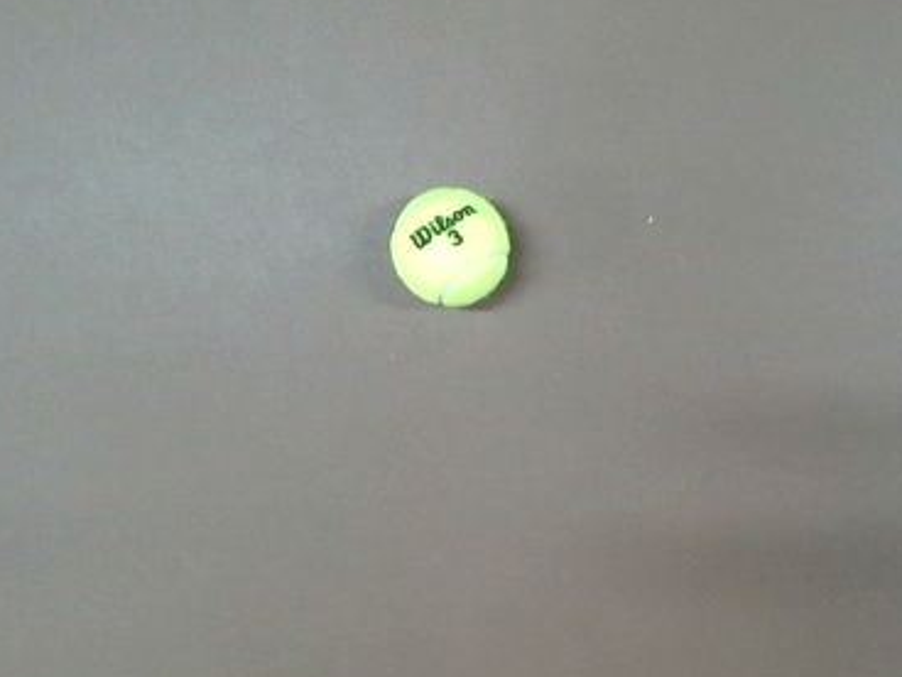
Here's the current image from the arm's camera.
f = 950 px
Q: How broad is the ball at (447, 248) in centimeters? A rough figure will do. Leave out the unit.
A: 7
